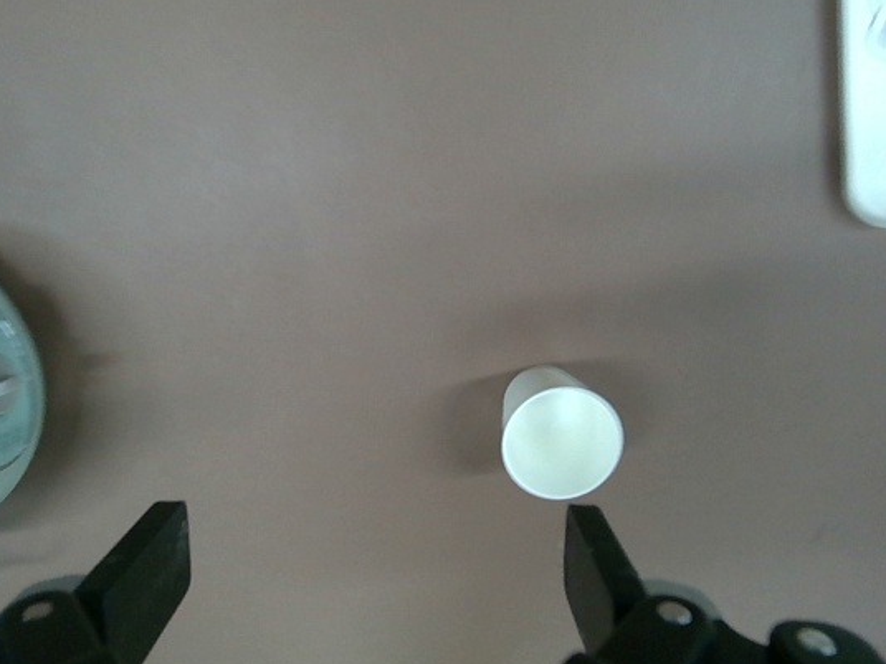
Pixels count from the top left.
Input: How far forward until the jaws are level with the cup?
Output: 10.3 inches
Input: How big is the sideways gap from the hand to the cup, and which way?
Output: right: 4.5 inches
